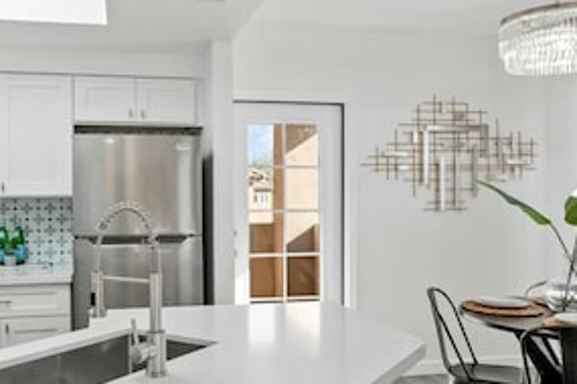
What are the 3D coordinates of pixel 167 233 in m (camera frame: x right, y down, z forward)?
(-0.76, 0.26, 3.86)

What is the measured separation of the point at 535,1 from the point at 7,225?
3865 millimetres

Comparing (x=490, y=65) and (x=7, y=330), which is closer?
(x=7, y=330)

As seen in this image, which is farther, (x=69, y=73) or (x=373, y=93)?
(x=373, y=93)

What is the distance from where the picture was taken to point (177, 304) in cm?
388

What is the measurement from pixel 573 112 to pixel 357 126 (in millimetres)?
1641

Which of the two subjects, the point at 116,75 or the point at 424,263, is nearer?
the point at 116,75

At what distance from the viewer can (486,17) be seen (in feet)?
15.6

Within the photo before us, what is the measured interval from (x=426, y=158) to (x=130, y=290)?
251cm

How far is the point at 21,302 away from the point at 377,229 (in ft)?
8.62

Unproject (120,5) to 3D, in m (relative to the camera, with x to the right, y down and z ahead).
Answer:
(-0.88, -0.97, 3.25)

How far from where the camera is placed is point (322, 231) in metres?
4.90

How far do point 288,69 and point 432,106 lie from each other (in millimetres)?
1183

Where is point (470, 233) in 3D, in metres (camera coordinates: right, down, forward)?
(1.40, 0.33, 5.13)

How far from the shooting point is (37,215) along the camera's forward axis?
170 inches

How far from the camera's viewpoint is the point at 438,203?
16.6ft

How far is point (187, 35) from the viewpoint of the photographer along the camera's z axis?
388 centimetres

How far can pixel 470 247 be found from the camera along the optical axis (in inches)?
202

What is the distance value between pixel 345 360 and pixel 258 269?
308 centimetres

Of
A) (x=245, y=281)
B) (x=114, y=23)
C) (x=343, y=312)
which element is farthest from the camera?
(x=245, y=281)

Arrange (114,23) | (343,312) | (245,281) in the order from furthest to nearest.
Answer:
(245,281), (114,23), (343,312)

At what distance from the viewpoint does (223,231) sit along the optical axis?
13.2 ft

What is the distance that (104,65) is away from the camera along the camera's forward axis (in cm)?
415
